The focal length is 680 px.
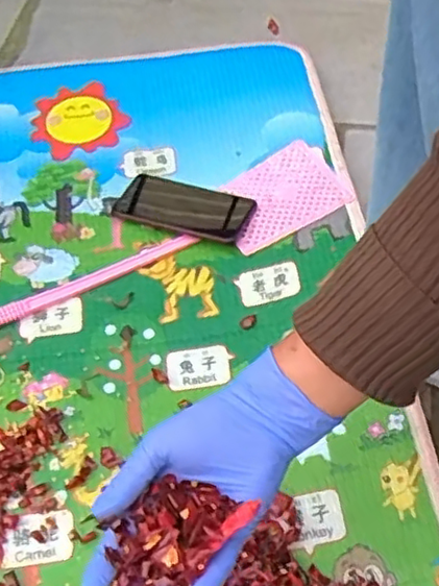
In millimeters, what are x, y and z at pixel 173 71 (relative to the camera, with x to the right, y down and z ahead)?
(-64, -315, 1030)

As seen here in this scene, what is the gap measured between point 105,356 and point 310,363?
375mm

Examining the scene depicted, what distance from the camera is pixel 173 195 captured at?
33.46 inches

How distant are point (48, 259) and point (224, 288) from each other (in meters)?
0.21

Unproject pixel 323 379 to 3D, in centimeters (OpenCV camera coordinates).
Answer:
(6.3, 5.3, 40.5)

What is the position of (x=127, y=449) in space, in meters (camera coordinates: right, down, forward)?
(-0.090, 0.156, 0.662)

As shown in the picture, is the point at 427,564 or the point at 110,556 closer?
the point at 110,556

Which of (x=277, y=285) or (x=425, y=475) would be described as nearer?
(x=425, y=475)

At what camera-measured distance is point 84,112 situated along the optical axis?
98.8cm

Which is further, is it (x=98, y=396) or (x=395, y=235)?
(x=98, y=396)

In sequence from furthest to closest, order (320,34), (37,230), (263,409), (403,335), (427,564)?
(320,34) > (37,230) > (427,564) > (263,409) > (403,335)

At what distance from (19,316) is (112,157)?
0.27 metres

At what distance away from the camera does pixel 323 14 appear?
3.739 ft

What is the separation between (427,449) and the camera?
1.964 ft

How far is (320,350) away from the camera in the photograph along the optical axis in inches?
15.34

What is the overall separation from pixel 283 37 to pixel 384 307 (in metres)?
0.81

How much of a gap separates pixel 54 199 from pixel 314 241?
0.33m

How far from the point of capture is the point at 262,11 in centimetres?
117.7

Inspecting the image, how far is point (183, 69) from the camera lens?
103.4 centimetres

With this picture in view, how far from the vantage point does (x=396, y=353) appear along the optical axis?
0.38 meters

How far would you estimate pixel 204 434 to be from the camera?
416mm

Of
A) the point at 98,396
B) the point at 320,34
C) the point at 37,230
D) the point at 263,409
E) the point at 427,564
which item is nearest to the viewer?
the point at 263,409

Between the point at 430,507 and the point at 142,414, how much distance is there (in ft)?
0.97
